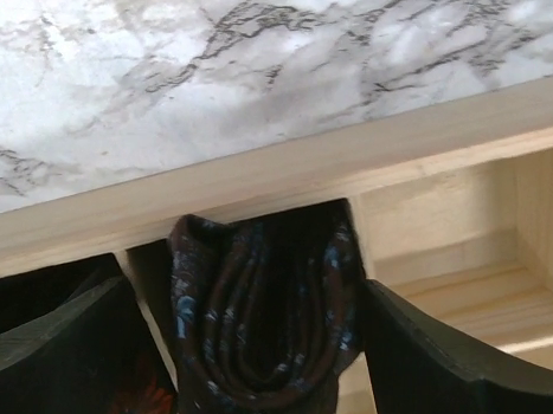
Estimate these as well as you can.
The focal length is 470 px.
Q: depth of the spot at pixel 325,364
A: 12.7 cm
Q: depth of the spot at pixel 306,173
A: 14.5 cm
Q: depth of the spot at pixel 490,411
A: 6.2 cm
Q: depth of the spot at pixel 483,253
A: 21.2 cm
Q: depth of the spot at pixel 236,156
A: 18.5 cm
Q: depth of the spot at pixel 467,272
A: 21.4 cm
